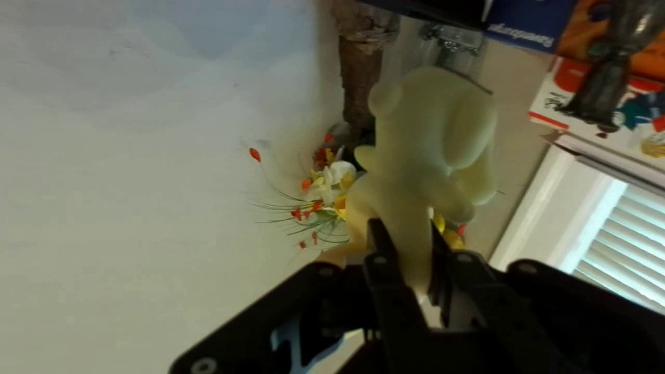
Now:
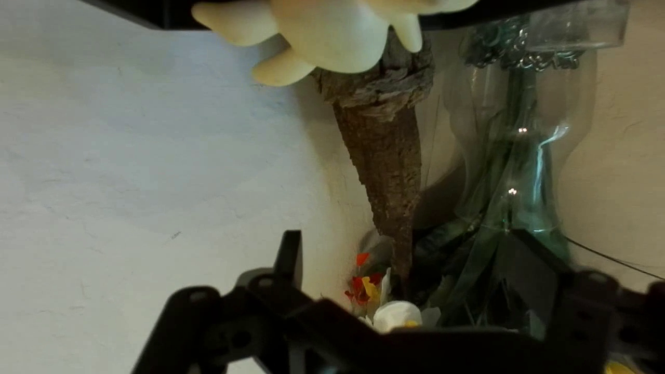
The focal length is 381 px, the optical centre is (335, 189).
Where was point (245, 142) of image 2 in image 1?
[286, 44]
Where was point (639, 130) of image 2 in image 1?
[498, 102]
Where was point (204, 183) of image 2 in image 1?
[259, 60]
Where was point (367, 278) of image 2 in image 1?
[328, 149]
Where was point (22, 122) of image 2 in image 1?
out of view
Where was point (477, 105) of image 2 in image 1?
[418, 62]
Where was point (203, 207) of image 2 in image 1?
[255, 74]
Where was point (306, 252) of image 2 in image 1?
[298, 122]
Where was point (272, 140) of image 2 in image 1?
[300, 47]
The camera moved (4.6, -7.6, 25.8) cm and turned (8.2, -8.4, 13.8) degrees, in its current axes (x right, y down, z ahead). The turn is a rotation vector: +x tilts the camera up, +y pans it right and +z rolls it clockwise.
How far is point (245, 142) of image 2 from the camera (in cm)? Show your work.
Same point in image 1: (286, 44)
Lens distortion: small
Without the rotation = (286, 44) rotated by (-8.2, 8.4, -13.8) degrees = (318, 113)
Parallax in x = 318 - 245 = 73 px
Pixels from centre = 318 - 335 = -17 px
Depth = (focal length * move right - pixels from centre * move ahead) / parallax = (381 * 4.6 - (-17) * 25.8) / 73 = (1752.6 - (-438.6)) / 73 = 2191.2 / 73 = 30.0 cm
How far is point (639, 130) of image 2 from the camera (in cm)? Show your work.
Same point in image 1: (498, 102)
Lens distortion: small
Without the rotation = (498, 102) rotated by (-8.2, 8.4, -13.8) degrees = (541, 109)
Parallax in x = 541 - 639 = -98 px
Pixels from centre = 541 - 335 = 206 px
Depth = (focal length * move right - pixels from centre * move ahead) / parallax = (381 * 4.6 - 206 * 25.8) / (-98) = (1752.6 - 5314.8) / (-98) = -3562.2 / (-98) = 36.3 cm
